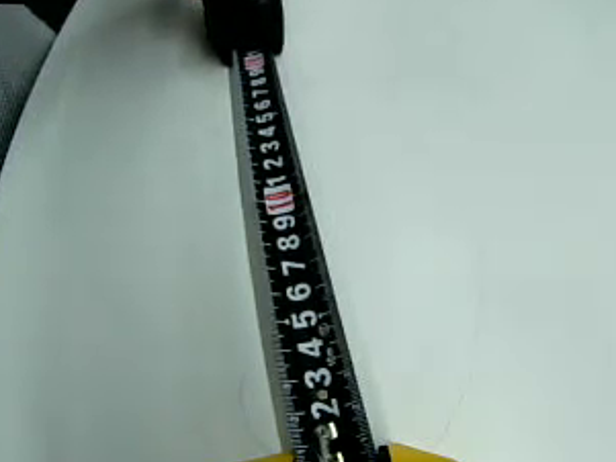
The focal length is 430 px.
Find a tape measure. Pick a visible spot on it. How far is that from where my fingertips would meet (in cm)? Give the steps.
Where the fingertips would meet: at (354, 434), depth ~ 12.5 cm
Tape measure: at (316, 383), depth ~ 12.6 cm
Ahead = object depth - fingertip depth = 12.6 - 12.5 = 0.1 cm
Right of the fingertips ~ -1.2 cm
Down from the fingertips ~ -1.7 cm
Distance = sqrt(ahead**2 + right**2 + down**2) = sqrt(0.1**2 + (-1.2)**2 + (-1.7)**2) = 2.1 cm
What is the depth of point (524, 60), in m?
0.218
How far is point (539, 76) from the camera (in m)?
0.211
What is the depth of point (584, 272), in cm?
15.2
